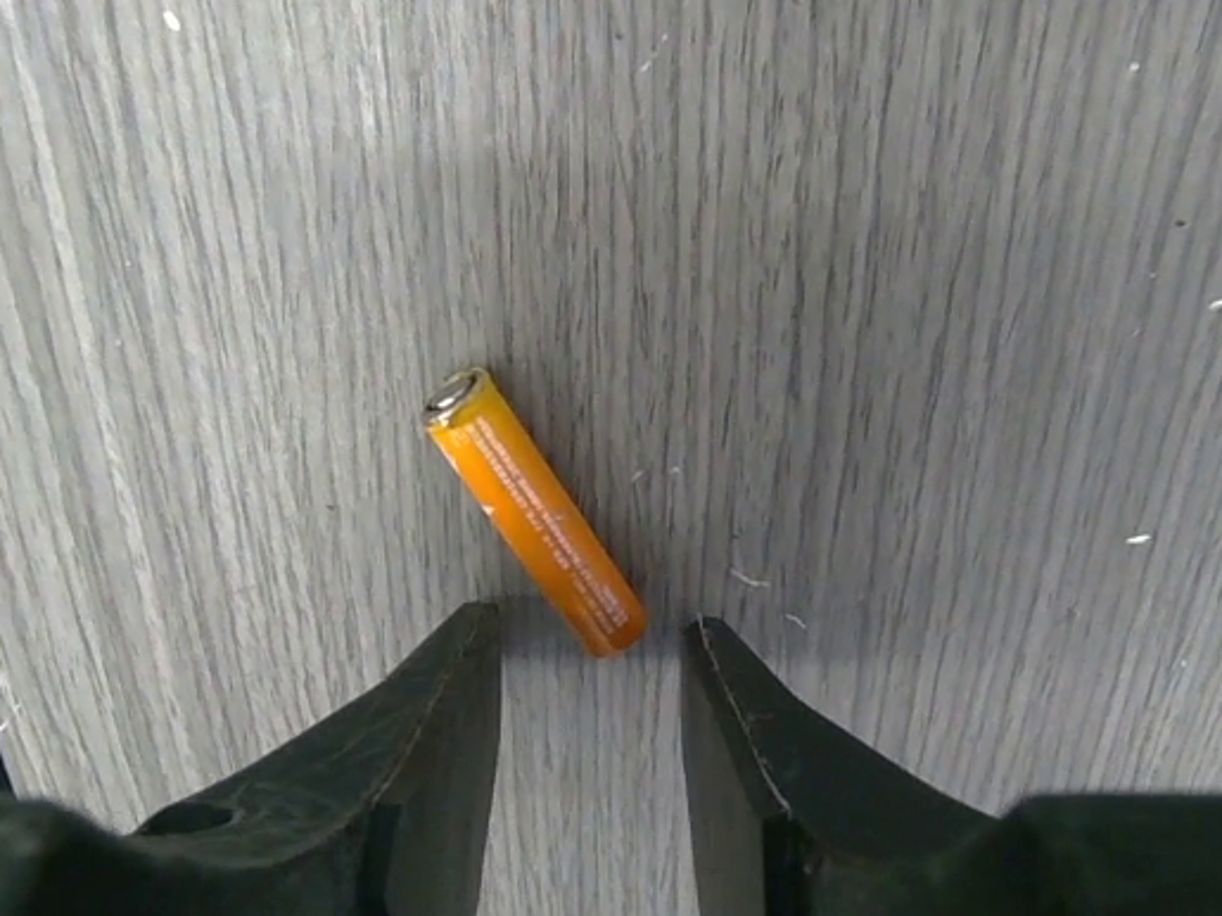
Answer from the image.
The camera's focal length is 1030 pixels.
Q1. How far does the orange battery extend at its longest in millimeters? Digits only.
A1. 46

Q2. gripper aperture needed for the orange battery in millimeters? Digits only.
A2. 10

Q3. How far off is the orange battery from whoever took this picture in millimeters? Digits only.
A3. 129

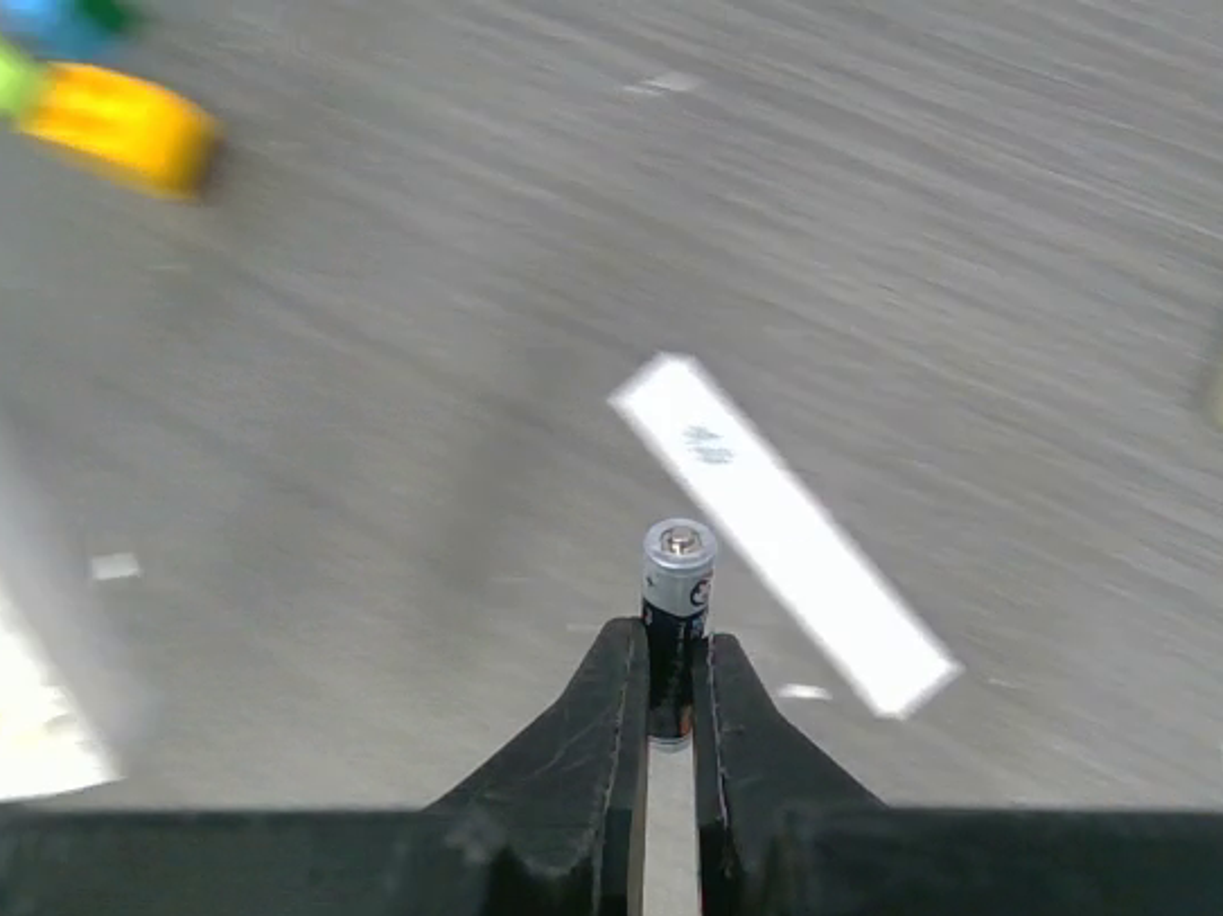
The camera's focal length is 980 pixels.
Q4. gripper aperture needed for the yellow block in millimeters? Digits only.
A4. 39

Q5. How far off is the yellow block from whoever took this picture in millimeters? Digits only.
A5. 376

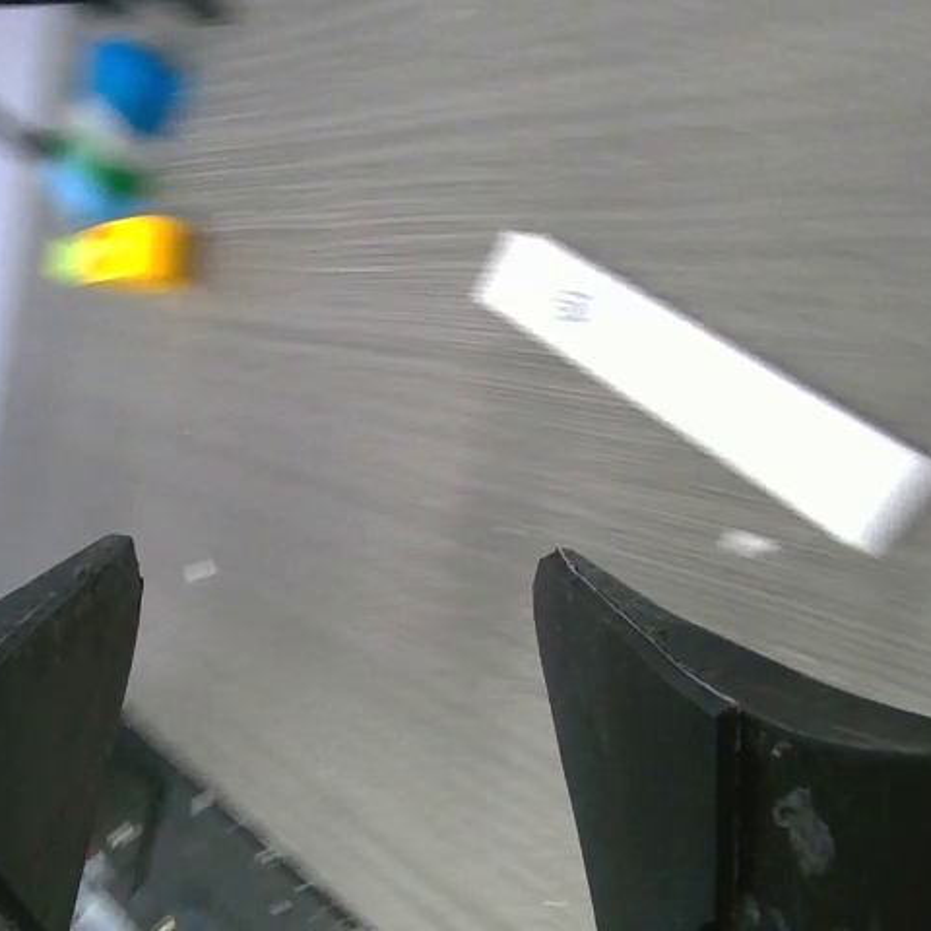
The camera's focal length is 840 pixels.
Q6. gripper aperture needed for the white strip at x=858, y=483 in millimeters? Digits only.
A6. 30

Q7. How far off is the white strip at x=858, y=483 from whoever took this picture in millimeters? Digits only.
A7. 222

